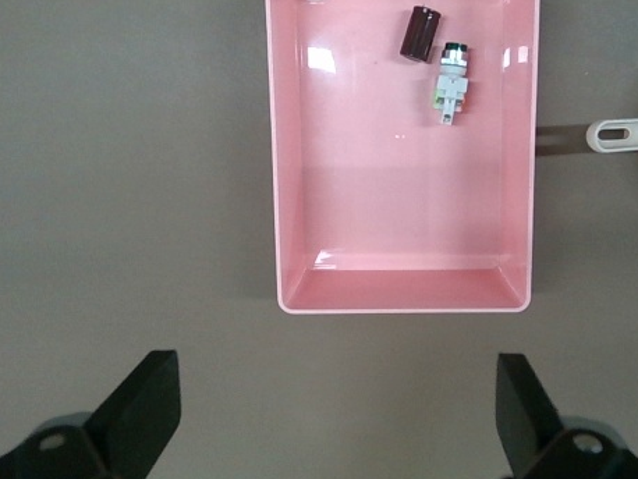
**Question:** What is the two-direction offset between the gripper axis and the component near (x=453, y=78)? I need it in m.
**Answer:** Right: 0.091 m, then up: 0.132 m.

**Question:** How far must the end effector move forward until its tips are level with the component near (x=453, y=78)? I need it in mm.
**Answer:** About 393 mm.

